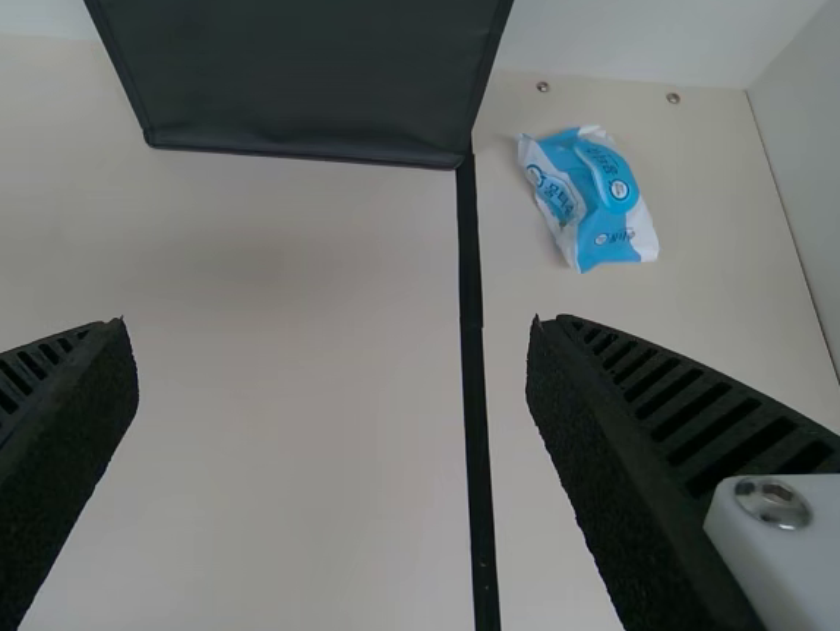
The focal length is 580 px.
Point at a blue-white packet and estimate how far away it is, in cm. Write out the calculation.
Location: (589, 196)
Edges: (545, 216), (634, 178)
Apparent size = √((634 - 545)² + (216 - 178)²) = 97 px
Real size ≈ 8.0 cm
Depth = focal length · real size / apparent size = 580 · 8.0 / 97 = 47.8 cm
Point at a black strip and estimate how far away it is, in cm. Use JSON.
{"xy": [474, 371], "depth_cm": 45.5}
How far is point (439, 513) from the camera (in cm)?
40.8
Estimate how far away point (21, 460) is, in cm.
7.5
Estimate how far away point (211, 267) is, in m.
0.475
